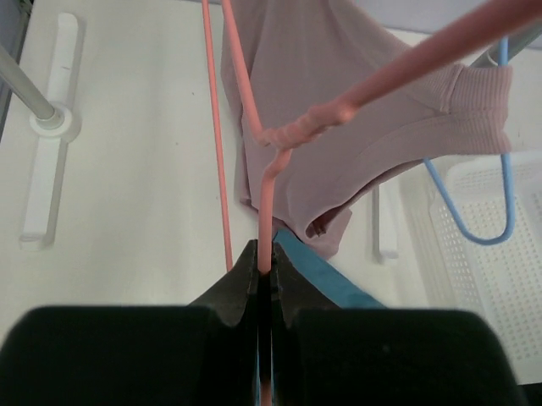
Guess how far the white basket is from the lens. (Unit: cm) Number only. 53.4
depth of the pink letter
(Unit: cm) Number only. no pink letter in view
